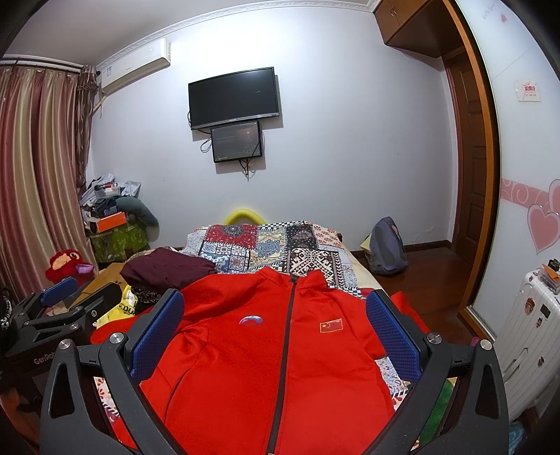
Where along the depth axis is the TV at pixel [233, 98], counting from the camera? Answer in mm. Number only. 1478
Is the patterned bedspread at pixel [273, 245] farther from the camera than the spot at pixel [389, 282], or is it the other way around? spot at pixel [389, 282]
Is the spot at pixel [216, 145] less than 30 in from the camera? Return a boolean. False
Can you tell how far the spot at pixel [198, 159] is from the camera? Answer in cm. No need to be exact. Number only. 171
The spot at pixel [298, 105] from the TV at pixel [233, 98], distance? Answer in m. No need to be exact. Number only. 0.52
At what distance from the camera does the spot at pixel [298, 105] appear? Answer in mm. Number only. 1526
